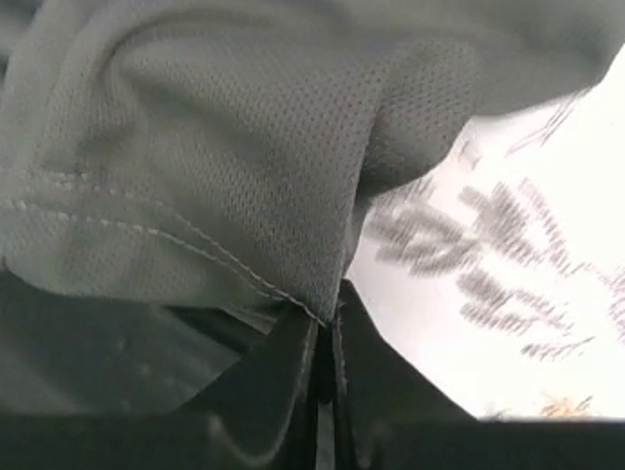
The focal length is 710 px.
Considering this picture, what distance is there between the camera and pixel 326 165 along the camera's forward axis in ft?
0.449

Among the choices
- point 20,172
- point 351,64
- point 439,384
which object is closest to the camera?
point 351,64

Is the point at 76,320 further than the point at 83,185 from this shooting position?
Yes

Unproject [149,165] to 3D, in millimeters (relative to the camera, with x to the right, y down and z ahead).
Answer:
(-36, -15, 158)

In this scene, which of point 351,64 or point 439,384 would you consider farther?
point 439,384

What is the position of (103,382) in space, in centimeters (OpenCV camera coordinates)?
(-6.0, 4.2, 20.7)

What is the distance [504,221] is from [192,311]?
0.086 m

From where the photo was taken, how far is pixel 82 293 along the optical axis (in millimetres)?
169

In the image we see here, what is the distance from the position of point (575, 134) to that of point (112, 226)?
0.107m

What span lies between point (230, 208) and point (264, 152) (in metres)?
0.015

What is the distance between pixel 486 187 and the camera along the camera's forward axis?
0.549 feet

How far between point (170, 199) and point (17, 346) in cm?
8.5

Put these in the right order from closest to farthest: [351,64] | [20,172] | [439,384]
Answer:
[351,64] < [20,172] < [439,384]

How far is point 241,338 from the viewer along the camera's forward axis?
19.5 cm

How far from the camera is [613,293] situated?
6.65 inches

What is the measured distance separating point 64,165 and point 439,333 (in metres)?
0.099

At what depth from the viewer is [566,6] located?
147 mm

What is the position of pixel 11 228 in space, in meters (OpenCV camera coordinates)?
(-0.068, -0.002, 0.161)

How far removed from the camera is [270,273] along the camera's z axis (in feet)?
0.488

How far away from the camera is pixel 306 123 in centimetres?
13.7

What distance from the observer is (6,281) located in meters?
0.203

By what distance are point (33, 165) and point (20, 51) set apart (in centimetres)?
2.8
